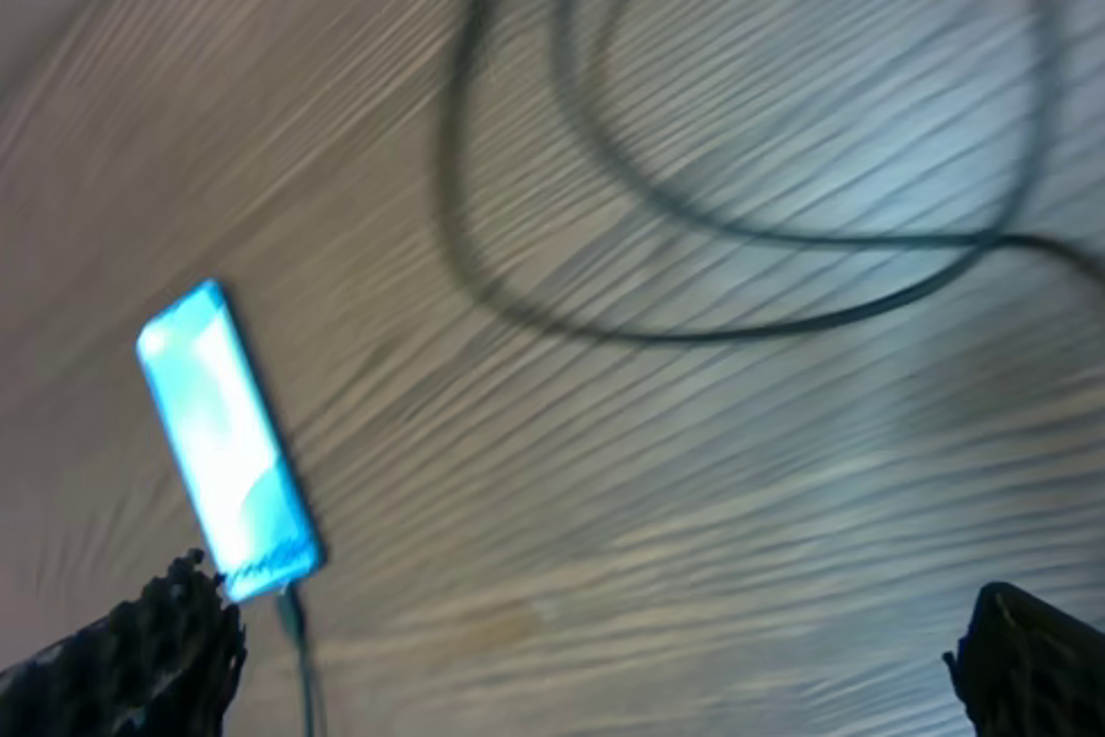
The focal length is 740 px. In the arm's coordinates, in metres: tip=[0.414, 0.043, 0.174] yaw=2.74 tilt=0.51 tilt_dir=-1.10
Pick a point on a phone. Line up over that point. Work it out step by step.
Phone: at (251, 512)
Going straight down, the gripper lands at: (818, 396)
Offset right in the image ≈ -0.282 m
Offset up in the image ≈ -0.082 m
Image right, in the arm's axes = (cos(yaw), sin(yaw)) = (cos(2.74), sin(2.74)) = (-0.920, 0.391)
Image up, in the arm's axes = (-sin(yaw), cos(yaw)) = (-0.391, -0.920)
Move = offset right × image right + offset up × image up = -0.282 × (-0.920, 0.391) + (-0.082) × (-0.391, -0.920) = (0.292, -0.035) m
New position = tip + move = (0.414, 0.043) + (0.292, -0.035) = (0.706, 0.008) m
Length of the move = √(0.292² + (-0.035)²) = 0.294 m
Lined up already (within 0.02 m)? 0.294 ≥ 0.02, so no
